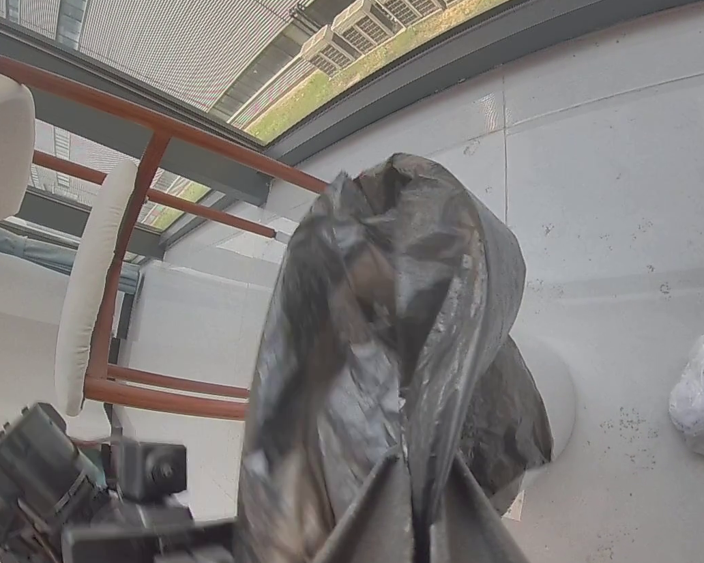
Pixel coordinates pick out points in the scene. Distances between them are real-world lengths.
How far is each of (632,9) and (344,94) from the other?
59.8 centimetres

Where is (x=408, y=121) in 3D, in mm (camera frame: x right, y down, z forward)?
(101, -308, 640)

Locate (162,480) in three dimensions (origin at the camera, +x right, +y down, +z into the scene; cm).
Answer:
(-9.5, 9.5, 15.3)

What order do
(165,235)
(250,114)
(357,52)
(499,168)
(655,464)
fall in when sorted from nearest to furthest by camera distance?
1. (655,464)
2. (499,168)
3. (357,52)
4. (250,114)
5. (165,235)

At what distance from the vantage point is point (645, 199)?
0.971 ft

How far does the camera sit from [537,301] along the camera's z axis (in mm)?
378

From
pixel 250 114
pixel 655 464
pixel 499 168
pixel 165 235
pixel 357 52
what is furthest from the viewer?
pixel 165 235

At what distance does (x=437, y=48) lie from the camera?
557mm

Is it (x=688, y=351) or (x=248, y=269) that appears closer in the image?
(x=688, y=351)

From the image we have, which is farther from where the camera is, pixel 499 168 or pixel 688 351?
pixel 499 168

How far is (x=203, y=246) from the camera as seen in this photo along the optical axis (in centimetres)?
142.6

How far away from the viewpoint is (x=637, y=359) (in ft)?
0.91

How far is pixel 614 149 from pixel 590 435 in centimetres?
33.3

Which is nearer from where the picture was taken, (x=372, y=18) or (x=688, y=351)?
(x=688, y=351)

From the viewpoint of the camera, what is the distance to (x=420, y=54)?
1.928 feet

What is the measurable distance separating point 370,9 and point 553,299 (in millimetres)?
570

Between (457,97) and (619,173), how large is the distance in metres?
0.33

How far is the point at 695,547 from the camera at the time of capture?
0.17 m

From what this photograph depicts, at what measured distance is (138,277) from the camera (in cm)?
256.5

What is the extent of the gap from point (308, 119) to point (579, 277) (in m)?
0.75

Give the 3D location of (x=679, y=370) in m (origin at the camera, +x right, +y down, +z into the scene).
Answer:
(0.303, 0.090, 0.240)

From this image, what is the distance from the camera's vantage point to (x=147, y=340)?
76.24 inches

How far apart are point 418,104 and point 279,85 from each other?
34.8cm
